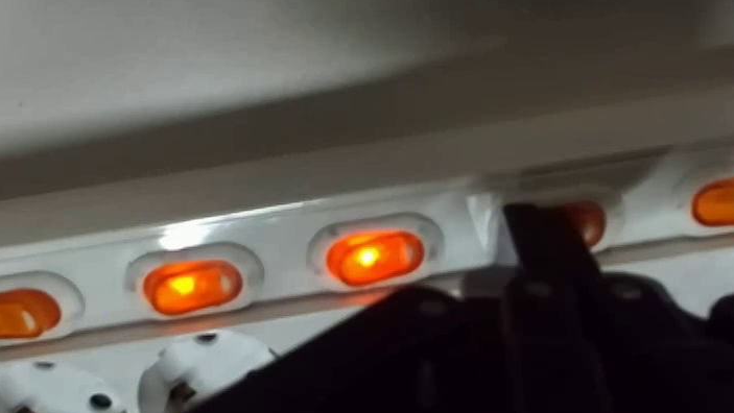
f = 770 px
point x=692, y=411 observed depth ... 9.1 centimeters
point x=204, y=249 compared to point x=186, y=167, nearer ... point x=204, y=249
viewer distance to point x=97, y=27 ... 18.6 centimeters
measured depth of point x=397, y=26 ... 18.9 centimeters
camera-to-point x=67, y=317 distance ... 17.8 centimeters
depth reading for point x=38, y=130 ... 19.7 centimeters
